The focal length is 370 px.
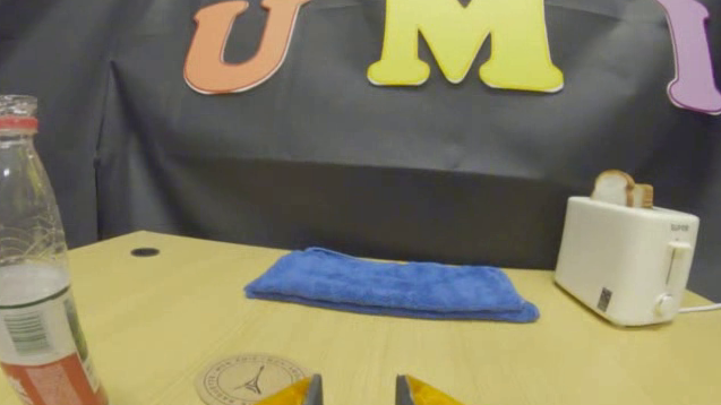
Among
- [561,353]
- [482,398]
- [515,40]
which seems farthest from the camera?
[515,40]

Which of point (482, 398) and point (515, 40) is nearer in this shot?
point (482, 398)

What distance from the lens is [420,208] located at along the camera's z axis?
64.6cm

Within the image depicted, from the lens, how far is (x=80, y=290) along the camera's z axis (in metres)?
0.38

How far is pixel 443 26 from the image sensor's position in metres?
0.62

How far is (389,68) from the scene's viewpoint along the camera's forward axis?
2.134 feet

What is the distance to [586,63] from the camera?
20.83 inches

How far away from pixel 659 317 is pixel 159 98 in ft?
3.62

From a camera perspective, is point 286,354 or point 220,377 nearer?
point 220,377

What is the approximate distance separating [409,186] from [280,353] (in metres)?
0.42

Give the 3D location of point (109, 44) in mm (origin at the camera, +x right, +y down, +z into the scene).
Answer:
(-701, -514, 740)

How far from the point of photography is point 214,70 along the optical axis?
76.0 cm

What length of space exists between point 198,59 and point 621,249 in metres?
0.96

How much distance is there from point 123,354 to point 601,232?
1.932 ft

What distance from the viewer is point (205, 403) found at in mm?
213

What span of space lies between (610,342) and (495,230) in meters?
0.33

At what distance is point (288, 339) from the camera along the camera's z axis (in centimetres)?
34.2

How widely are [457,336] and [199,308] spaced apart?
307 millimetres

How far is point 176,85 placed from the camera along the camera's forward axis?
2.588ft

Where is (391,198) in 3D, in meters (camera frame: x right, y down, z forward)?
(0.055, -0.008, 0.655)

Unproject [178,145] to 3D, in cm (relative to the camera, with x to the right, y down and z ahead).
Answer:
(-42.8, -15.7, 77.1)

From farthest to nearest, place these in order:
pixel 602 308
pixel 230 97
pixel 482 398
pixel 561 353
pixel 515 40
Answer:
pixel 230 97 → pixel 515 40 → pixel 602 308 → pixel 561 353 → pixel 482 398

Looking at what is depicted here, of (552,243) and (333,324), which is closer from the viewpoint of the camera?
(333,324)
